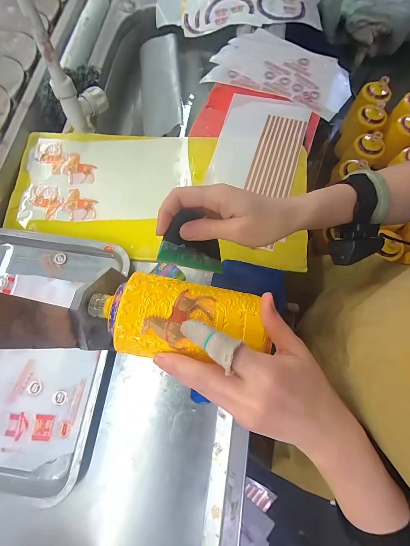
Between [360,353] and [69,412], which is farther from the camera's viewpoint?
[69,412]

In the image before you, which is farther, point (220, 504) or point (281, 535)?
point (281, 535)

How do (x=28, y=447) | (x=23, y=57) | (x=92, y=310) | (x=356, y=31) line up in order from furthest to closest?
(x=356, y=31)
(x=23, y=57)
(x=28, y=447)
(x=92, y=310)

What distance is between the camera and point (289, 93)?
0.470m

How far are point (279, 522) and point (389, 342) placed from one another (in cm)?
102.0

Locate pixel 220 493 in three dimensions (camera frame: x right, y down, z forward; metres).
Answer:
(0.018, 0.270, 0.295)

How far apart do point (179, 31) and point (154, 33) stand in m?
0.105

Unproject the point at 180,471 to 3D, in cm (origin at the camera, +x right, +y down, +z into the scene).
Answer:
(-3.1, 25.1, 30.5)

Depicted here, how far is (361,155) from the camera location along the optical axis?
0.711m

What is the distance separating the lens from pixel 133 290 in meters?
0.232

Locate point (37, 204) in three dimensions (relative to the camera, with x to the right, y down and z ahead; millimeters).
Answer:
(-297, -122, 429)

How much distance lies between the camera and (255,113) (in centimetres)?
46.5

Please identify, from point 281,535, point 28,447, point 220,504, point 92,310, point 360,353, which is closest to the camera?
point 360,353

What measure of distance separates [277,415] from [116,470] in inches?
10.42

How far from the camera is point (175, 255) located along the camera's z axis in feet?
0.805

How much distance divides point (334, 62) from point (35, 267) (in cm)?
69.0

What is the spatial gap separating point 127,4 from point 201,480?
0.961 m

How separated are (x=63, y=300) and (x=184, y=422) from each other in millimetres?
253

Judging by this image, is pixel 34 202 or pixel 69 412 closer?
pixel 69 412

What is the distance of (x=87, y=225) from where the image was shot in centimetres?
41.5

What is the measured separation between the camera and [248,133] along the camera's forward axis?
19.09 inches

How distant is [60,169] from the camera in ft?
1.459

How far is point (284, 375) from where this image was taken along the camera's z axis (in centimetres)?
18.9
